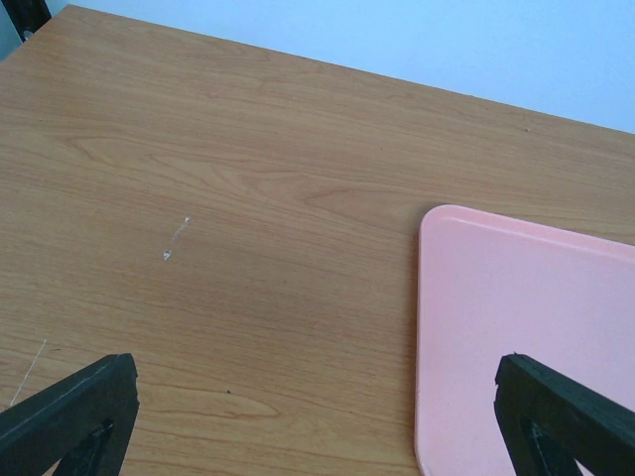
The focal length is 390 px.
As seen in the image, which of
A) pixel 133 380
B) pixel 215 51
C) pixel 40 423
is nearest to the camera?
pixel 40 423

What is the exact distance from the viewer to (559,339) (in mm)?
282

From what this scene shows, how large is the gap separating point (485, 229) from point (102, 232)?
30.4 cm

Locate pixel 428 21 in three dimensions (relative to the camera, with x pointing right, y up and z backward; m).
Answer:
(0.117, 0.224, -0.394)

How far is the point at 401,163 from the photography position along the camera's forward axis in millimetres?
366

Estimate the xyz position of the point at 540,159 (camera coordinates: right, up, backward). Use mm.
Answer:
(236, 85, -401)

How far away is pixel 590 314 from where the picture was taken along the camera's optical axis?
29.8 centimetres

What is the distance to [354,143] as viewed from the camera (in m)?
0.372

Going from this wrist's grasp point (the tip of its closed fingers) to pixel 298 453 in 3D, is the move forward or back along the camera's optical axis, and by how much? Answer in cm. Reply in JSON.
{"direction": "forward", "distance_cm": 12.2}

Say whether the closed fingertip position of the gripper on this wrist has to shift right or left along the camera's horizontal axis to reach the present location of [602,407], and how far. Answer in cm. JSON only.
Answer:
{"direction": "right", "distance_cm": 4.9}

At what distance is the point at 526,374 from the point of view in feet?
0.268

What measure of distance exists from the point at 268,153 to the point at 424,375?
0.727 feet

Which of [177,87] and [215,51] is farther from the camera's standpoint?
[215,51]

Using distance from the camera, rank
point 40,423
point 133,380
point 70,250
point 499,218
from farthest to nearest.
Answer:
point 499,218 > point 70,250 > point 133,380 > point 40,423

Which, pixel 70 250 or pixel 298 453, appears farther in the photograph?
pixel 70 250

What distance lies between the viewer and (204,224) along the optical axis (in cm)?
29.5

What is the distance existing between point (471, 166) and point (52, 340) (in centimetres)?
37.0

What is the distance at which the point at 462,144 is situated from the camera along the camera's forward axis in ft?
1.300

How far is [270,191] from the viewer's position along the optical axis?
32.2cm

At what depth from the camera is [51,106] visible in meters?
0.340

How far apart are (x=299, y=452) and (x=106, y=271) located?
171mm

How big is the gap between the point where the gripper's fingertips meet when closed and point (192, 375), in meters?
0.163

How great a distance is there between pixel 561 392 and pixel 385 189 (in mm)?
282

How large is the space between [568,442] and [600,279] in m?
0.316

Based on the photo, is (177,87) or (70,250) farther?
(177,87)

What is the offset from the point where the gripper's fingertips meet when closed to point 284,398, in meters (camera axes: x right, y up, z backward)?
(-0.019, -0.061, -0.138)

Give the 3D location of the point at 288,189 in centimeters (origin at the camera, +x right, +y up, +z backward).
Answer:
(-2.1, 4.2, -32.7)
